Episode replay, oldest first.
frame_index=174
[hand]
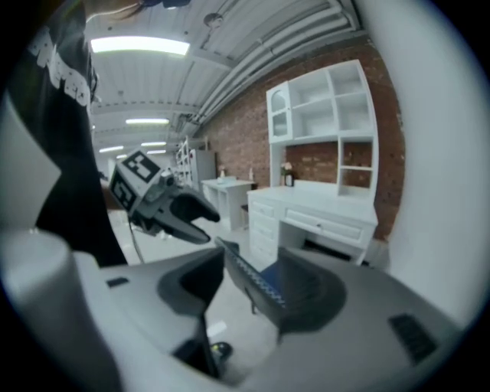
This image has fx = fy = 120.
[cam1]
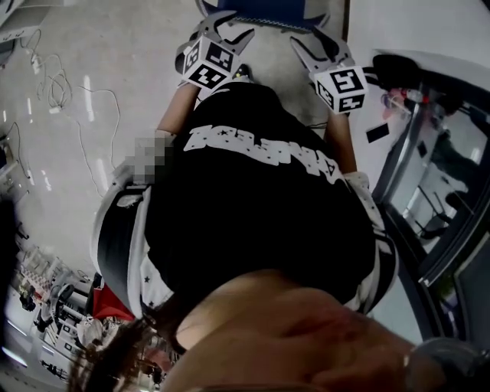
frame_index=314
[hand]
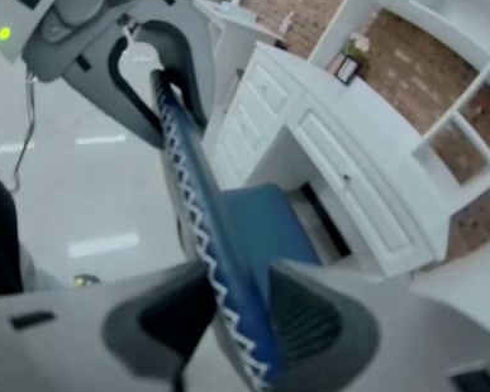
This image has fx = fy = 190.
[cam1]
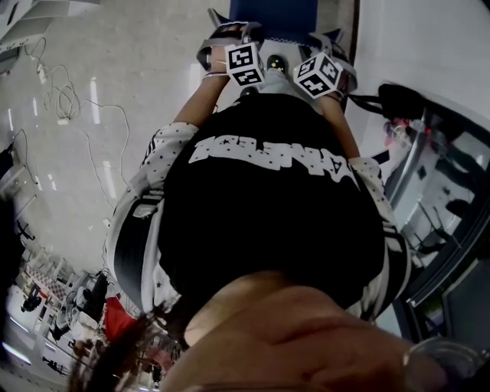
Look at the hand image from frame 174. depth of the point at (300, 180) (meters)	1.3
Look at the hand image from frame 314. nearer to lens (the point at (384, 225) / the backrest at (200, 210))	backrest at (200, 210)
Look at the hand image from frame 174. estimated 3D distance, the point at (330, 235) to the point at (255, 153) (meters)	1.6
